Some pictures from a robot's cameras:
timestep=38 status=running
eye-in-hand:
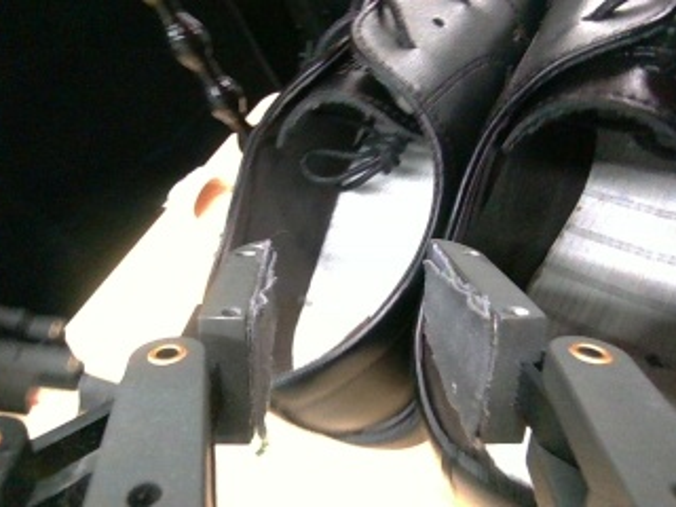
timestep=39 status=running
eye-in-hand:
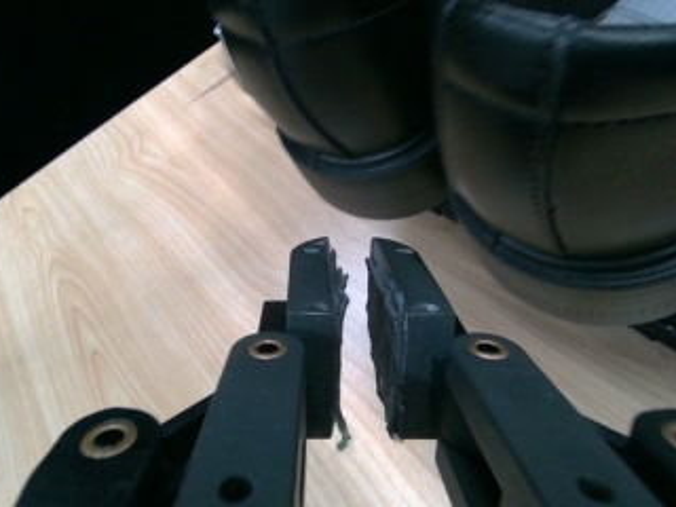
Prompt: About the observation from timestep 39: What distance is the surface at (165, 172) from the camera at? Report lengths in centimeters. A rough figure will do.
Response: About 40 cm

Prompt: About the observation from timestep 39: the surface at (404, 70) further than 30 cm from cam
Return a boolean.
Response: False

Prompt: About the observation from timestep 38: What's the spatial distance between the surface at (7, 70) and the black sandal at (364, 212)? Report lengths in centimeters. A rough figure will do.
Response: About 104 cm

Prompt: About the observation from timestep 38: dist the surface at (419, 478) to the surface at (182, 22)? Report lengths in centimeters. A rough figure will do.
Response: About 27 cm

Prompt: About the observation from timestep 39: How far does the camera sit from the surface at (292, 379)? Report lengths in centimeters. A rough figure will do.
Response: About 7 cm

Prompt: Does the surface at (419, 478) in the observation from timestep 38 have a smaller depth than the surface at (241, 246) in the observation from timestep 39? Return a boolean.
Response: True

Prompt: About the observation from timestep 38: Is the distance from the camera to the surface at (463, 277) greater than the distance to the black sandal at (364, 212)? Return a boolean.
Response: False

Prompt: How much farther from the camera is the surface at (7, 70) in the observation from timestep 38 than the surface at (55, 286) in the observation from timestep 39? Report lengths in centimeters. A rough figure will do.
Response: 55 cm

